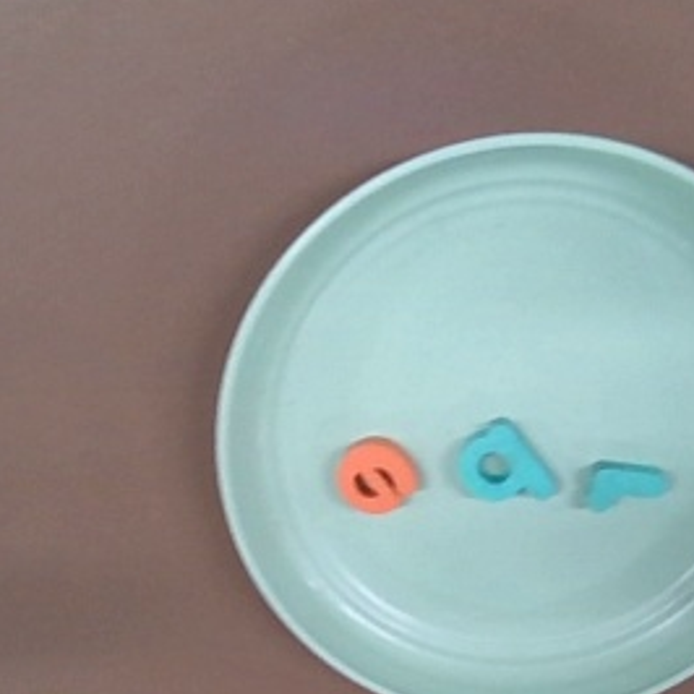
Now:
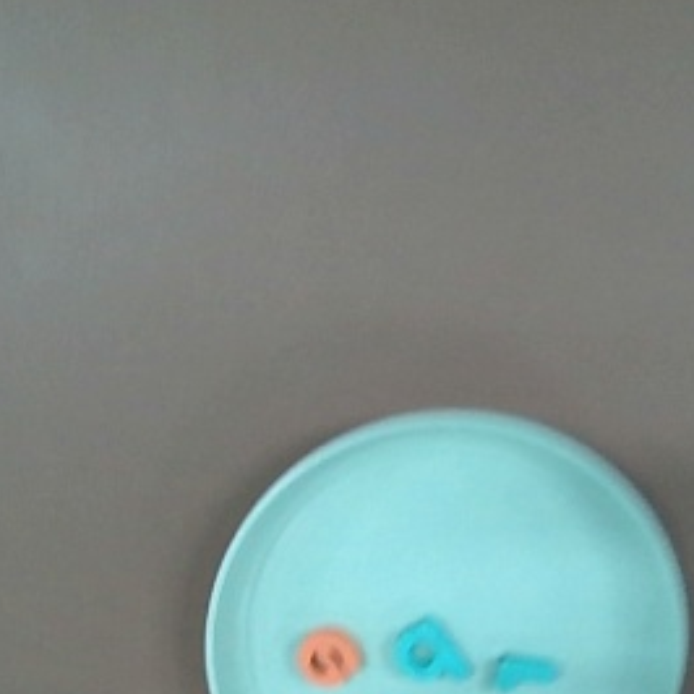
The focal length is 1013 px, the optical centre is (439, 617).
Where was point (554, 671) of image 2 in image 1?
[665, 480]
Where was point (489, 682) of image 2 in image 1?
[581, 498]
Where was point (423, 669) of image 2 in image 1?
[497, 486]
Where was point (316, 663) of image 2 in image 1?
[363, 487]
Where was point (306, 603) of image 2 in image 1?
[343, 411]
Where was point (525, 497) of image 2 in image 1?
[622, 249]
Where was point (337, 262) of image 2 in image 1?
out of view
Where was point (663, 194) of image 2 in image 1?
out of view
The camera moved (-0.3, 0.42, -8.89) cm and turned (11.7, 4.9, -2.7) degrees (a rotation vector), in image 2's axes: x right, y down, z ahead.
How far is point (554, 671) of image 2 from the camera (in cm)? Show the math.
Match in image 1: (665, 480)
Lens distortion: small
With the camera's turn undone = (665, 480) rotated by (-11.7, -4.9, 2.7) degrees = (576, 697)
Parallax in y = 697 - 671 = 26 px
Pixels from centre = 697 - 617 = 80 px
Depth = (focal length × move down - pixels from centre × move ahead) / parallax = (1013 × 0.42 - 80 × (-8.89)) / 26 = (425.46 - (-711.2)) / 26 = 1136.66 / 26 = 43.7 cm
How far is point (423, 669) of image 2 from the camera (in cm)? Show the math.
Match in image 1: (497, 486)
Lens distortion: small
With the camera's turn undone = (497, 486) rotated by (-11.7, -4.9, 2.7) degrees = (411, 695)
Parallax in y = 695 - 669 = 26 px
Pixels from centre = 695 - 617 = 78 px
Depth = (focal length × move down - pixels from centre × move ahead) / parallax = (1013 × 0.42 - 78 × (-8.89)) / 26 = (425.46 - (-693.42)) / 26 = 1118.88 / 26 = 43.0 cm
